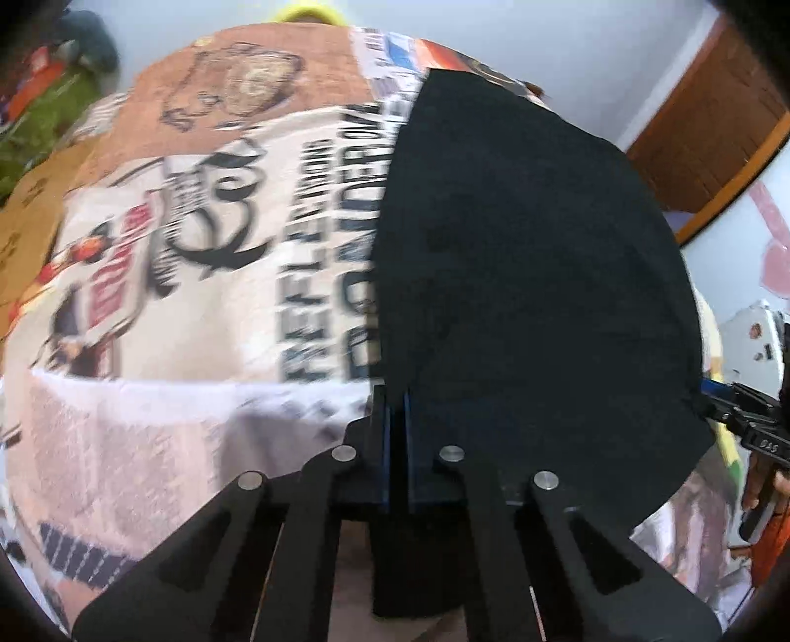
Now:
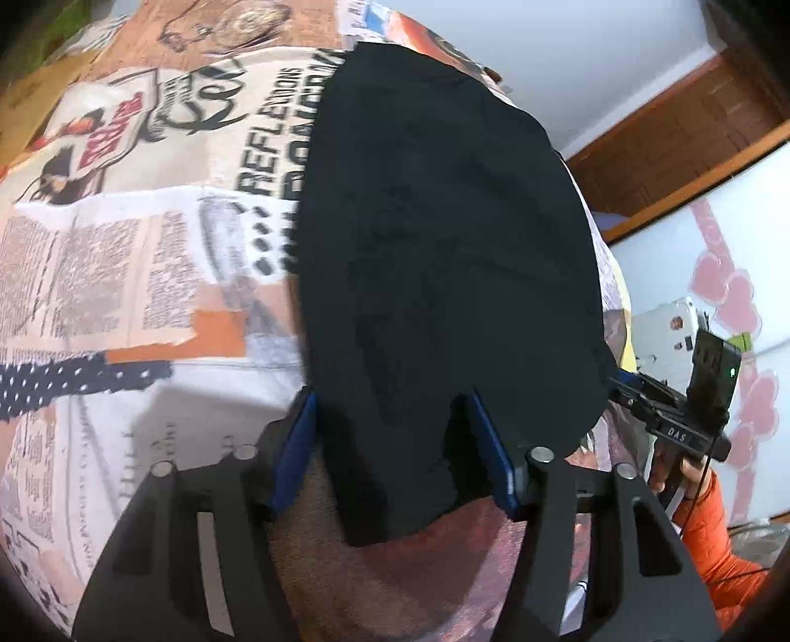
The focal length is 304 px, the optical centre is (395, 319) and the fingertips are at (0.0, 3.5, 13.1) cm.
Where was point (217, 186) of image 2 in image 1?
[257, 382]
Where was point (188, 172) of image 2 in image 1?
[213, 353]
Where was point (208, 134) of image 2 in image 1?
[225, 281]
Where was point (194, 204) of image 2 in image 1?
[235, 413]
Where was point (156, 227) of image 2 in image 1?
[198, 442]
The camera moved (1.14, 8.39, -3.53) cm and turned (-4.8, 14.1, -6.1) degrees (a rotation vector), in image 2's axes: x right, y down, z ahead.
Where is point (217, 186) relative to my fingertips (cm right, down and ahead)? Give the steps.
In image 1: (257, 382)
Lens distortion: too large to triangulate
Depth ≈ 13.7 cm
Right of the camera ≈ -10.0 cm
Down from the camera ≈ -7.4 cm
From the fingertips = (right, down, depth) − fingertips = (-10.0, -7.4, 13.7) − (0.0, 3.5, 13.1) = (-10.0, -10.9, 0.6) cm
Between the fingers? no
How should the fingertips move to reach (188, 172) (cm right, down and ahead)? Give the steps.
In image 1: (213, 353)
Lens distortion: too large to triangulate
Depth ≈ 13.3 cm
Right of the camera ≈ -12.3 cm
Down from the camera ≈ -8.7 cm
From the fingertips = (right, down, depth) − fingertips = (-12.3, -8.7, 13.3) − (0.0, 3.5, 13.1) = (-12.3, -12.2, 0.2) cm
Between the fingers? no
